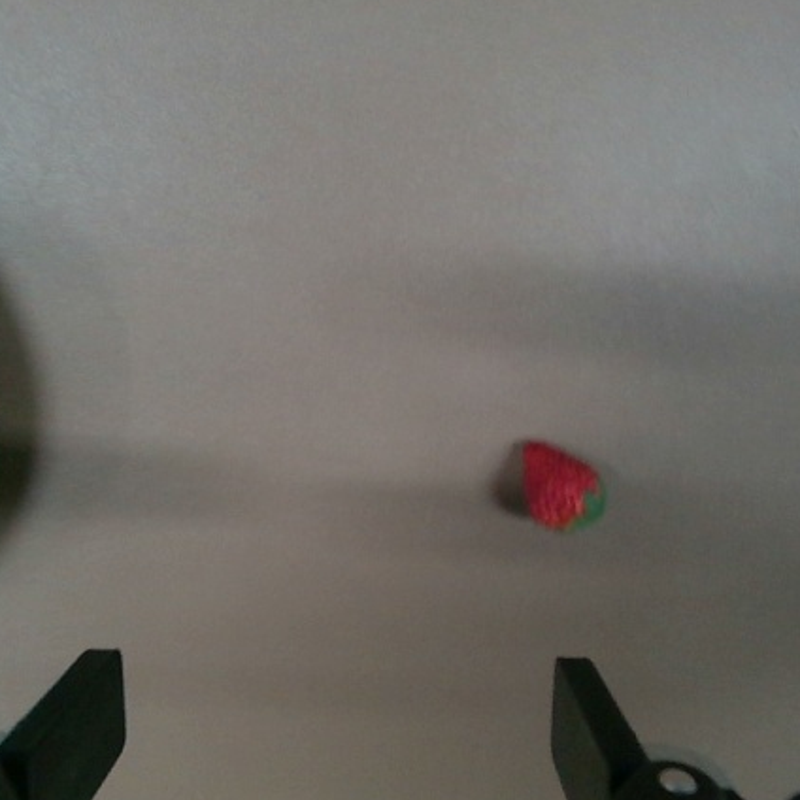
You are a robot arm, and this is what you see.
Find the gripper-frame vertical offset from the pointing axis to the red strawberry at x=561, y=487.
That's 26 mm up, gripper frame.

Along the direction of approach, how far does the red strawberry at x=561, y=487 lie ahead of the tips?
About 122 mm along the axis.

Looking at the gripper, is the red strawberry at x=561, y=487 off to its left or its right?
The answer is right.

